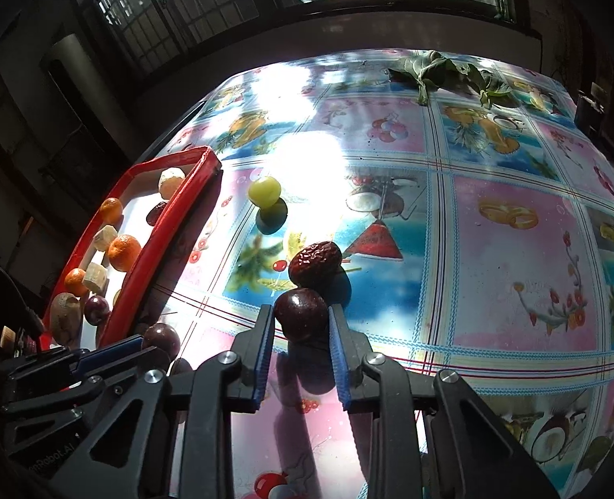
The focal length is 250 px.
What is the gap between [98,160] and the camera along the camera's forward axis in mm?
1142

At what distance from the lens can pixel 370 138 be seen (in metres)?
0.206

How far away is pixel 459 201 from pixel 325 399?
15.0 cm

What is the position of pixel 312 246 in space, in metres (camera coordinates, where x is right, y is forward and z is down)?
(0.003, 0.137, -0.001)

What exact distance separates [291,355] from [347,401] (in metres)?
0.061

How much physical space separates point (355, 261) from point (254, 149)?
0.181 m

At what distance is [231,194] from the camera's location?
0.707 ft

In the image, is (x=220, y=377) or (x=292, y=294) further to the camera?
(x=292, y=294)

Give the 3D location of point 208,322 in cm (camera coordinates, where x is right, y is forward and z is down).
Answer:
(-6.4, 14.7, 4.8)

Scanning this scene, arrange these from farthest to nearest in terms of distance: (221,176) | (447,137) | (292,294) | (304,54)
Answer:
(304,54) → (221,176) → (447,137) → (292,294)

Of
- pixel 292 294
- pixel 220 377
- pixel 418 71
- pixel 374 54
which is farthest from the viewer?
pixel 374 54

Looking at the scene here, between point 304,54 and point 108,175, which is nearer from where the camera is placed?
point 304,54

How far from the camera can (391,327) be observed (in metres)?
0.117

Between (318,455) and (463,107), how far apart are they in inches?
13.53

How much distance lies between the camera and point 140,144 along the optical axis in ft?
4.755

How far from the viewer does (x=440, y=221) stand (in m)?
0.142

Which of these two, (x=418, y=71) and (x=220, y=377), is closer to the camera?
(x=220, y=377)

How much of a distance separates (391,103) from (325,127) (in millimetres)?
91

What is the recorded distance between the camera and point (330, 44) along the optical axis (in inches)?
33.83

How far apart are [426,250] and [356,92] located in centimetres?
25.4

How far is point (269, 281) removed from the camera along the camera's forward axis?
15.3 centimetres

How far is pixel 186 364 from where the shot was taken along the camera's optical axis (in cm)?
13.3

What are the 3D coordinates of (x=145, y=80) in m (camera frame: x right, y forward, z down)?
(-1.213, 1.222, -1.296)
